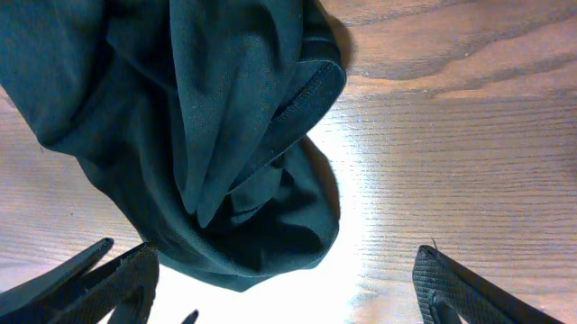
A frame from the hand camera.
Comparing how far the spot at column 327, row 310 and the spot at column 454, row 180 are from the camera, the farther is the spot at column 327, row 310.
The spot at column 209, row 92 sits 155 mm from the camera.
In terms of distance to the camera, between the spot at column 71, row 160 and the spot at column 148, row 137 the larger belongs to the spot at column 71, row 160.
The spot at column 57, row 115 and the spot at column 209, row 92 sit about 116 mm from each other.
